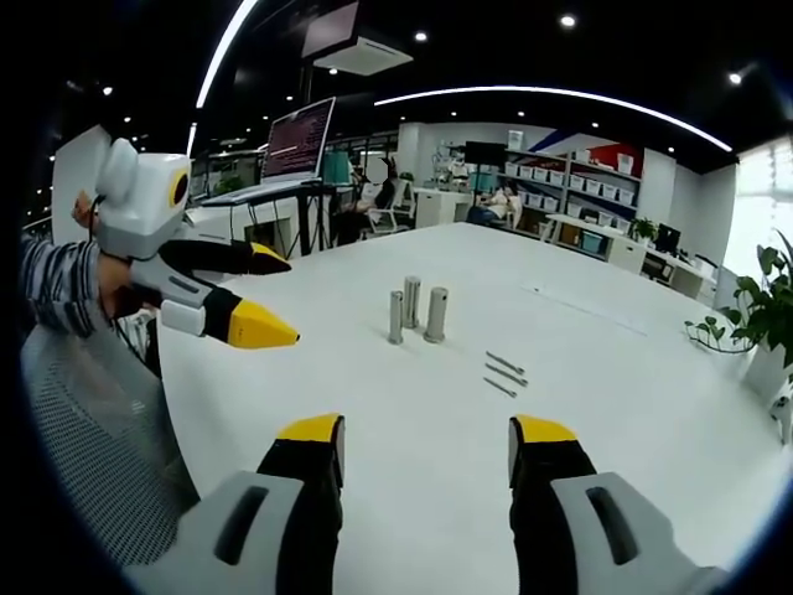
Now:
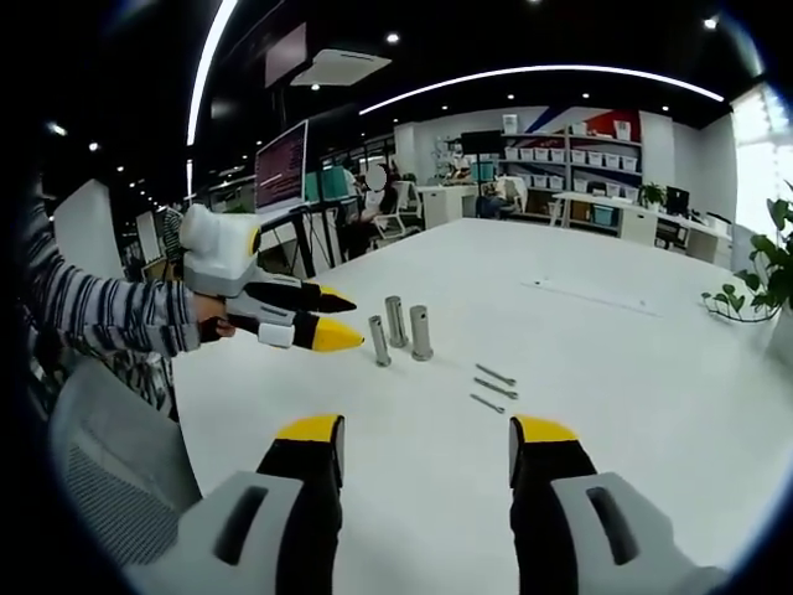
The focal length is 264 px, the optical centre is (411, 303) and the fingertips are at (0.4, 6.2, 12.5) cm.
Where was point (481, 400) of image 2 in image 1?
[492, 383]
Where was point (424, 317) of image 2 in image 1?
[444, 300]
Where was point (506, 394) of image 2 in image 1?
[516, 381]
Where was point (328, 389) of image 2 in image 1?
[336, 365]
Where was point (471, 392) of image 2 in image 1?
[483, 375]
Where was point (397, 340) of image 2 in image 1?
[408, 321]
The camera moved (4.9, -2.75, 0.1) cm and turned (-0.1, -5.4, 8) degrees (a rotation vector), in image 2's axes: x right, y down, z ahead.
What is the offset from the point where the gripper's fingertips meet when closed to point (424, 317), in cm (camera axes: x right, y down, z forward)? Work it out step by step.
Match in image 1: (444, 300)
Lens distortion: small
Corrected for the turn = (444, 300) rotated by (0.1, 5.4, -8) degrees = (469, 293)
Disparity in x = 469 - 424 = 45 px
Pixels from centre = 469 - 411 = 58 px
Depth = (focal length * move right - pixels from centre * move ahead) / disparity = (264 * 4.9 - 58 * 0.1) / 45 = (1293.6 - 5.8) / 45 = 1287.8 / 45 = 28.6 cm
Right of the camera = (x - centre x) * depth / focal length = (424 - 411) * 28.6 / 264 = 1.4 cm
Down from the camera = (y - centre y) * depth / focal length = (317 - 303) * 28.6 / 264 = 1.5 cm
Offset = (right, down, depth) - fingertips = (1.4, 1.5, 28.6) - (0.4, 6.2, 12.5) = (1.0, -4.7, 16.1) cm
If I closed now, would that point be between the fingertips? no
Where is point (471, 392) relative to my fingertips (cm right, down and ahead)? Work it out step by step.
Match in image 1: (483, 375)
Lens distortion: small
Corrected for the turn = (483, 375) rotated by (0.1, 5.4, -8) degrees = (520, 364)
Disparity in x = 520 - 471 = 49 px
Pixels from centre = 520 - 411 = 109 px
Depth = (focal length * move right - pixels from centre * move ahead) / disparity = (264 * 4.9 - 109 * 0.1) / 49 = (1293.6 - 10.9) / 49 = 1282.7 / 49 = 26.2 cm
Right of the camera ~ 6.3 cm
Down from the camera ~ 9.3 cm
Offset = (right, down, depth) - fingertips = (6.3, 9.3, 26.2) - (0.4, 6.2, 12.5) = (5.9, 3.1, 13.7) cm
If I closed now, would that point be between the fingertips? no
